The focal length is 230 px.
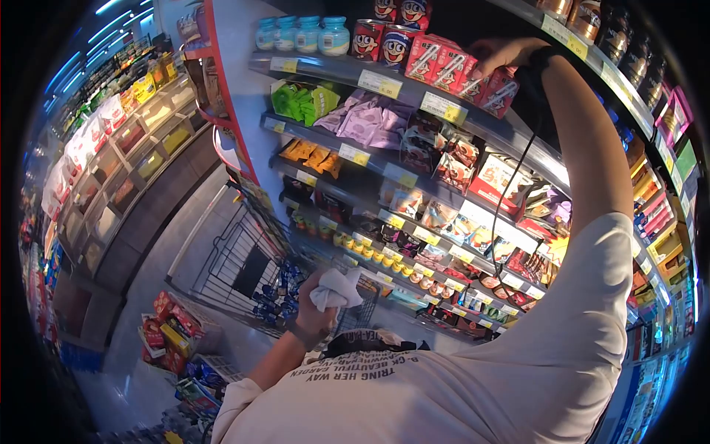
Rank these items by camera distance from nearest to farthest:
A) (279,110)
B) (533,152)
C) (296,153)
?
(533,152), (279,110), (296,153)

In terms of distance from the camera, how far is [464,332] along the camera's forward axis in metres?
1.279

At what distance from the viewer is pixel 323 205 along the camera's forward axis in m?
0.885

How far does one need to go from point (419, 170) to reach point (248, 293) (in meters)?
0.906

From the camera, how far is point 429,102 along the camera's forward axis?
14.06 inches

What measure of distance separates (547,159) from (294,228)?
115.7cm

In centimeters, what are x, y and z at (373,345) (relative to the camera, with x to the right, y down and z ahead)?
(1.4, 22.4, 38.8)

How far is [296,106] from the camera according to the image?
1.807 feet

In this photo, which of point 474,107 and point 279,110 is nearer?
point 474,107

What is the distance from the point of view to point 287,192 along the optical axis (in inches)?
38.37

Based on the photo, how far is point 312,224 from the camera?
1.091 meters

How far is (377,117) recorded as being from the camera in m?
0.552

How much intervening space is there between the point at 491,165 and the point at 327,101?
47.0 cm

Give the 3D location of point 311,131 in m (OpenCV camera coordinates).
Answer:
(-0.152, -0.267, 0.582)

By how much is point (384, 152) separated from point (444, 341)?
142.7 cm

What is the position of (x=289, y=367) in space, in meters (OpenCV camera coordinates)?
(-0.147, 0.270, 0.360)

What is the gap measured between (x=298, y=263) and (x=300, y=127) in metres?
0.809

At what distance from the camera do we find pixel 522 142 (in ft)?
1.075

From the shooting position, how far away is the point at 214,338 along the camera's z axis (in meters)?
1.137

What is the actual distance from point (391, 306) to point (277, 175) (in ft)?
3.462

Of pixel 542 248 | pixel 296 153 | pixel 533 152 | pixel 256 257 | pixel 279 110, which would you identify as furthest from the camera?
pixel 256 257

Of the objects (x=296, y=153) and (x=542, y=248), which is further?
(x=296, y=153)
